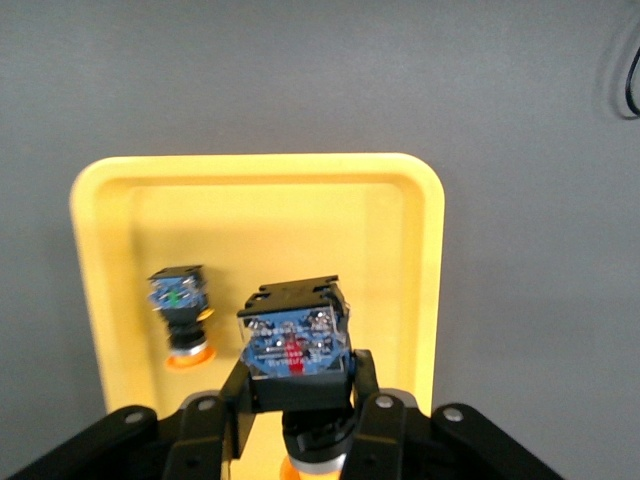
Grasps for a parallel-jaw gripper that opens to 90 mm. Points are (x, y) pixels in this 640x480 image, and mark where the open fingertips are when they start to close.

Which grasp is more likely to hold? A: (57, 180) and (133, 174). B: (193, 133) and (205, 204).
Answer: B

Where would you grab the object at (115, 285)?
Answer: [[257, 140], [260, 196]]

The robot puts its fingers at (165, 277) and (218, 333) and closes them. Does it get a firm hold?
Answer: No

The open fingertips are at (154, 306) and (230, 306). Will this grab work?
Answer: Yes

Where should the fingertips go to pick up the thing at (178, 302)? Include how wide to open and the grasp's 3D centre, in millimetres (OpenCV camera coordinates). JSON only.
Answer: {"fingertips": [[162, 326], [224, 323]], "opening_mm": 52, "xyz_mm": [-108, 70, 321]}

